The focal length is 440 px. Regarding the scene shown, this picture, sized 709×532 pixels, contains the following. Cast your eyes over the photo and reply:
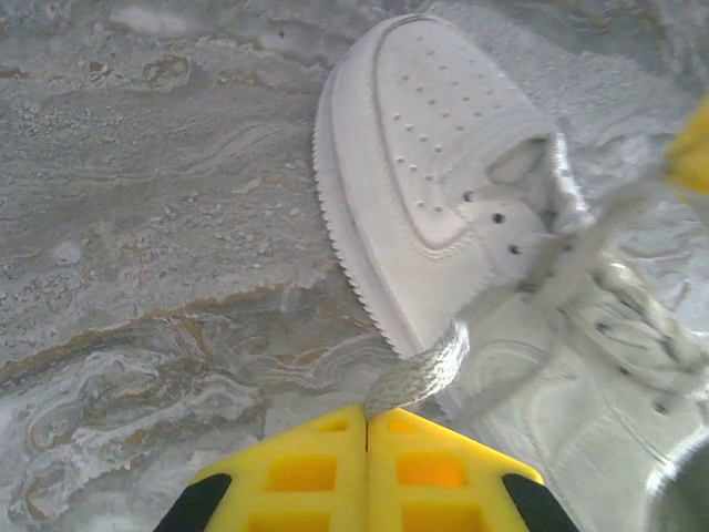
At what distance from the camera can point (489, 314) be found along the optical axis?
0.16 meters

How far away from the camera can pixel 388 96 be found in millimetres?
170

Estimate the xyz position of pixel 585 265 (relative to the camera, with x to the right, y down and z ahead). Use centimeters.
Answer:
(7.5, 0.0, 14.4)

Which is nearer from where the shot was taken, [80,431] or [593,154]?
[80,431]

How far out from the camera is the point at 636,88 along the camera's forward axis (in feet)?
0.87

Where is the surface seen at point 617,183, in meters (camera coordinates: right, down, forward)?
(0.152, -0.049, 0.254)

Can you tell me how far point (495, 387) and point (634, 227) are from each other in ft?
0.52

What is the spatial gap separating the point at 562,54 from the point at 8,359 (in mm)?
320

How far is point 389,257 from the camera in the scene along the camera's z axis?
0.18 metres

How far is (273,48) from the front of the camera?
21.5 cm

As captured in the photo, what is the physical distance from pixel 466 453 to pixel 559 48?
0.26 m

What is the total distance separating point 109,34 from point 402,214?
0.16 m

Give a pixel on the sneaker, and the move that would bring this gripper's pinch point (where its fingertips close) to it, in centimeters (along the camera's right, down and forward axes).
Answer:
[431,166], offset (2.6, -7.3, 7.1)

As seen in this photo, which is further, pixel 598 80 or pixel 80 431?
pixel 598 80

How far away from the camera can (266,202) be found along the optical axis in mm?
207

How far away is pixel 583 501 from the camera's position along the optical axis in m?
0.14

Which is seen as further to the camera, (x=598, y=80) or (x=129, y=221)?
(x=598, y=80)

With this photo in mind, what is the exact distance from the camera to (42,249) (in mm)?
183
